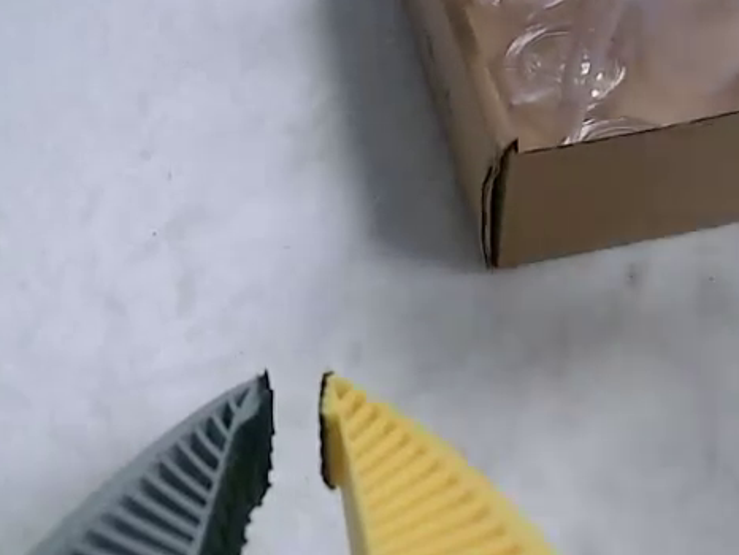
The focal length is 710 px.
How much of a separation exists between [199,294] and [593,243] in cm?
10.8

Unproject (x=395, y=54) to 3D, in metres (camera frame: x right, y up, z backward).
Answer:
(0.009, 0.075, -0.239)

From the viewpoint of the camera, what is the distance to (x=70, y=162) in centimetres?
22.7

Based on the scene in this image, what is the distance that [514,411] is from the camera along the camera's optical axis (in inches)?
7.01

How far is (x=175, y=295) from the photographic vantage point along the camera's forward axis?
0.656ft

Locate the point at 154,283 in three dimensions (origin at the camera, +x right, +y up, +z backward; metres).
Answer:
(-0.062, -0.002, -0.202)

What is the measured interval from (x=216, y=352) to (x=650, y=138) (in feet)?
0.39

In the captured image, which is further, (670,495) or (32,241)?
(32,241)

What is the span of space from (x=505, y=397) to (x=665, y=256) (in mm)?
59

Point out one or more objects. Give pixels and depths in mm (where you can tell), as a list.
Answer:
- clear bottles (554, 64)
- cardboard box (633, 186): 175 mm

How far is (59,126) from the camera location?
0.770 feet

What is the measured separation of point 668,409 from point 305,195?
0.368 ft

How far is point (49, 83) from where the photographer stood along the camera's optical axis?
0.804 feet

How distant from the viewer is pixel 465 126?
18.7cm

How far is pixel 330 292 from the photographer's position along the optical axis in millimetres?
197

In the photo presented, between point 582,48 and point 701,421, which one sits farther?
point 582,48

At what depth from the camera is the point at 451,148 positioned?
0.21 m
